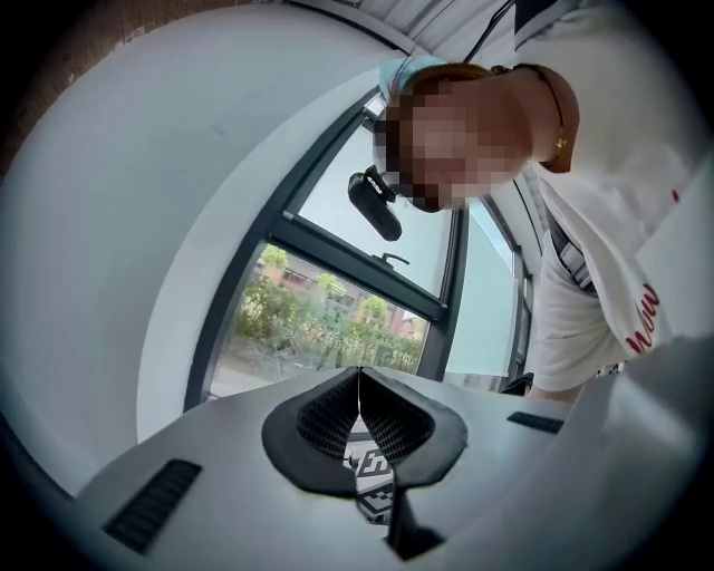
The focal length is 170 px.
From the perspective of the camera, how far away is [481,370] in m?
1.172

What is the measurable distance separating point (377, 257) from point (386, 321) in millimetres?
294

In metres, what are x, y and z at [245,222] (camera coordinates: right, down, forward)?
(-0.279, -0.155, 0.361)

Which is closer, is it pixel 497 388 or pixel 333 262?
pixel 333 262

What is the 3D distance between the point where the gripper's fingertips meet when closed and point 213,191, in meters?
0.277

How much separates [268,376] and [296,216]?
1.849 ft

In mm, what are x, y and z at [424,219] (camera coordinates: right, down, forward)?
(372, -365, 869)

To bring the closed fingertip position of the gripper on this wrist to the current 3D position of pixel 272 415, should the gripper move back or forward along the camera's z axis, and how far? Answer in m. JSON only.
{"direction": "back", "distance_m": 0.055}

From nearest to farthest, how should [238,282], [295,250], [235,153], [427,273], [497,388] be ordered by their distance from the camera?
[235,153]
[238,282]
[295,250]
[427,273]
[497,388]

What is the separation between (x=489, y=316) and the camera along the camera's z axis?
1251 millimetres

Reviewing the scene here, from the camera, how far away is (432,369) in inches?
29.14

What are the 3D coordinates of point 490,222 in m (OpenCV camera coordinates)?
(1.458, -0.683, 1.513)

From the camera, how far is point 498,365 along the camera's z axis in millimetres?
1405

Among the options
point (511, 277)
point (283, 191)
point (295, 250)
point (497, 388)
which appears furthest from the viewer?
point (511, 277)

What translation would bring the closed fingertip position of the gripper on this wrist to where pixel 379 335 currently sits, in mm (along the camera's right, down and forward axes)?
(90, 174, 620)

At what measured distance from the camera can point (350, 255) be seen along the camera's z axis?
599mm

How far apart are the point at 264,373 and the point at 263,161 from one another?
0.640 meters

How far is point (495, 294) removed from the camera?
135.9 cm

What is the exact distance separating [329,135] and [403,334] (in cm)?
94.4

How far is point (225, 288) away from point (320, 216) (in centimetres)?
40.2

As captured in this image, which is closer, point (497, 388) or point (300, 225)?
point (300, 225)

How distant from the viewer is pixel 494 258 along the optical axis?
1419mm

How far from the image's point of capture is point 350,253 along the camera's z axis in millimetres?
598

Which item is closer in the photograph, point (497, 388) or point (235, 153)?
point (235, 153)

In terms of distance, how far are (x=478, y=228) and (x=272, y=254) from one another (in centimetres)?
159.2

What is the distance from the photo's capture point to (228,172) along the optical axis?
0.582 ft

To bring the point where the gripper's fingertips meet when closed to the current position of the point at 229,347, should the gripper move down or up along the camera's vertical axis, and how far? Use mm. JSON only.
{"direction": "down", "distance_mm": 159}
